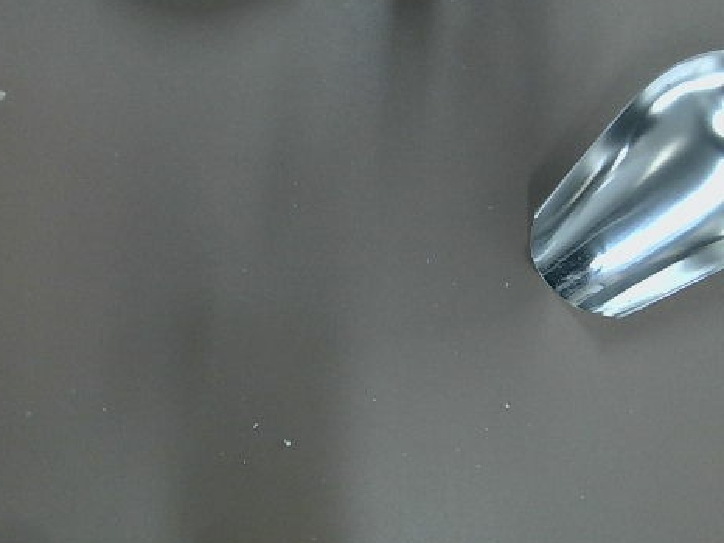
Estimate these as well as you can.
Input: What distance separates the spot at 93,307 from the camera? Reply in plain English.
Output: Maybe 39.3 centimetres.
Input: What distance separates the spot at 574,17 from the camera? Reply in plain English.
Output: Estimated at 39.1 centimetres.
Input: Depth to the spot at 634,428, please. Reply in plain English.
Output: The camera is 37.6 centimetres from the spot at 634,428.
Input: What's the distance to the spot at 611,70 from the camera position? Reply in plain English.
Output: Around 38.9 centimetres.
Input: Depth reading at the spot at 61,357? Reply in plain English.
Output: I'd estimate 39.3 centimetres.
Input: How far away from the viewer does the spot at 634,311 sit? Reply in plain English.
Output: Close to 36.3 centimetres.
Input: Range to the spot at 30,45? Reply in plain English.
Output: 40.4 centimetres from the camera.
Input: Compute the norm of the vector from the spot at 574,17 to the spot at 30,45. Reply in plain English.
Output: My estimate is 29.9 centimetres.
